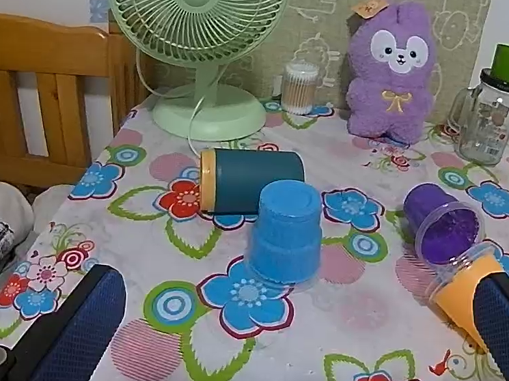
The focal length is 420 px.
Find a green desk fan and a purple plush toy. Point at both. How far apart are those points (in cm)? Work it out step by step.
Green desk fan: at (201, 13), depth ≈ 45.3 cm
Purple plush toy: at (392, 75), depth ≈ 61.2 cm
Difference across the image ≈ 25.6 cm
Depth difference = 61.2 - 45.3 = 15.9 cm
Distance = √(difference across the image² + depth difference²) = √(25.6² + 15.9²) = 30.1 cm
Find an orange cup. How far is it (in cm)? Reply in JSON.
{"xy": [460, 297], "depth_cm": 31.8}
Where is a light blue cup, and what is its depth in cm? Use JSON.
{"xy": [286, 235], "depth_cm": 34.2}
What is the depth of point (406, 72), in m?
0.61
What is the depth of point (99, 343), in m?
0.09
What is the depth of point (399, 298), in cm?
37.1
